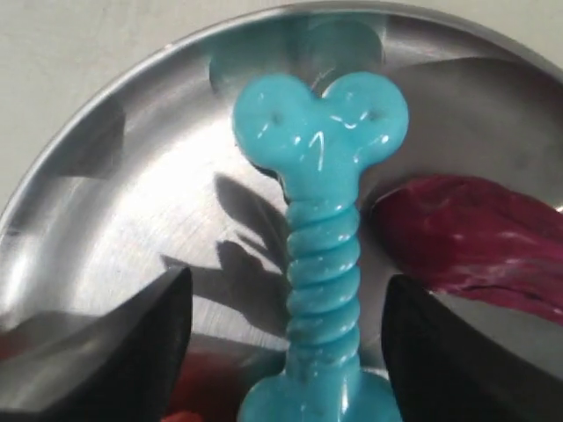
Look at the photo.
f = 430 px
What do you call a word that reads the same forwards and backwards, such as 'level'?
A word that reads the same in both directions is called a palindrome.
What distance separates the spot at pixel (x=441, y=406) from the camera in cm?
8.3 centimetres
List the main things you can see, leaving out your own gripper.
Turquoise bone, dark pinkish-red object, red object, round metal container
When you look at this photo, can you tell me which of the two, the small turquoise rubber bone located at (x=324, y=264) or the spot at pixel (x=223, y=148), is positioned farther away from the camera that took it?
the spot at pixel (x=223, y=148)
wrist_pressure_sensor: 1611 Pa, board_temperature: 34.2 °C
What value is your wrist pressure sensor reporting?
My wrist pressure sensor is reporting 1611 Pa.
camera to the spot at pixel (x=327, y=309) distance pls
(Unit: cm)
13.7 centimetres
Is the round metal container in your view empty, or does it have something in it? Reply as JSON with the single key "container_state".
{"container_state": "has something in it"}
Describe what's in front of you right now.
I'm looking down into a shiny round metal container on a pale surface. A turquoise bone with a ridged middle lies in it, with a dark pinkish-red object to its right and something red at the lower left. My two dark gripper fingers are on either side of the bone, near the bottom of the view.
